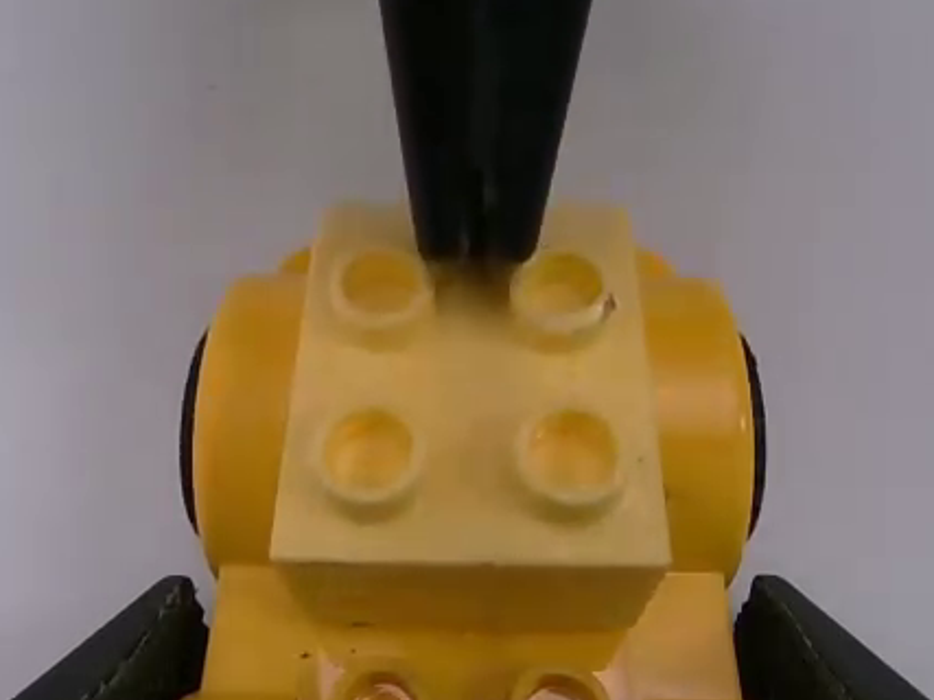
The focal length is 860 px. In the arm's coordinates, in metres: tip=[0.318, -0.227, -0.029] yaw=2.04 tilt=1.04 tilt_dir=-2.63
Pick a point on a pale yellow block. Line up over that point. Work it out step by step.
Pale yellow block: at (471, 412)
Spot straight below the gripper: (458, 630)
Offset right in the image ≈ 0.004 m
Offset up in the image ≈ 0.012 m
Image right, in the arm's axes = (cos(yaw), sin(yaw)) = (cos(2.04), sin(2.04)) = (-0.452, 0.892)
Image up, in the arm's axes = (-sin(yaw), cos(yaw)) = (-0.892, -0.452)
Move = offset right × image right + offset up × image up = 0.004 × (-0.452, 0.892) + 0.012 × (-0.892, -0.452) = (-0.013, -0.002) m
Goal = tip + move = (0.318, -0.227) + (-0.013, -0.002) = (0.305, -0.229) m
Distance to move = √((-0.013)² + (-0.002)²) = 0.013 m
Already lined up (within 0.02 m)? 0.013 < 0.02, so yes
